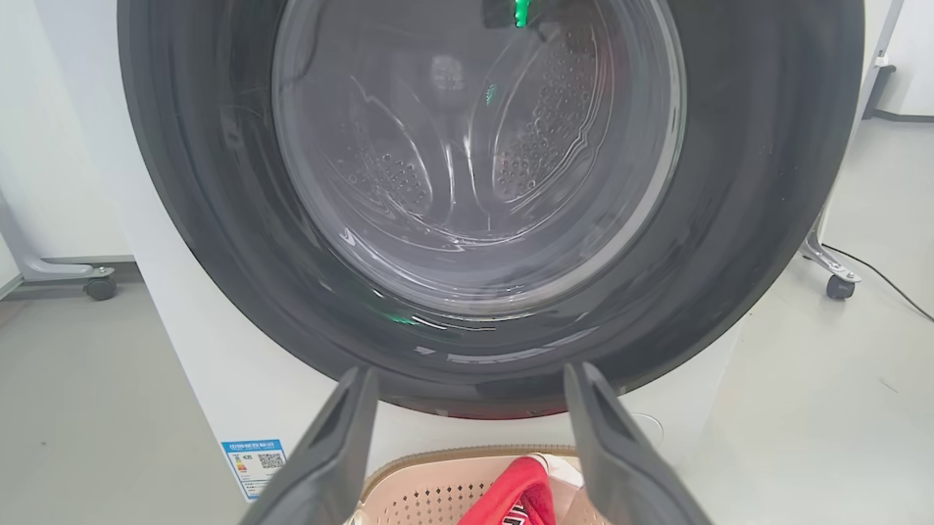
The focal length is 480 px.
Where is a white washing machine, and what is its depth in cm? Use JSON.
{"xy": [509, 245], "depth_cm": 42.9}
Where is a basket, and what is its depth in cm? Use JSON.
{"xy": [421, 492], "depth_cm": 47.1}
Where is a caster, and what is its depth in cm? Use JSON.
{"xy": [840, 289], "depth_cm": 114.5}
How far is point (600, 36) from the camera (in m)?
0.338
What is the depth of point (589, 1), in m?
0.327
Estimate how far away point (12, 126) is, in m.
0.784
